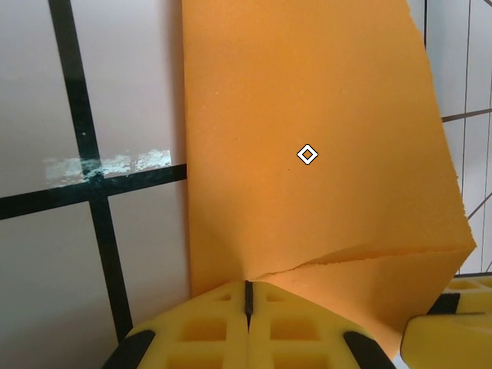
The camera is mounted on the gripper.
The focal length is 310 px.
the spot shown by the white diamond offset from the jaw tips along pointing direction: 3.0 cm.
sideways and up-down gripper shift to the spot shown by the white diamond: 2.0 cm right / 3.6 cm up.
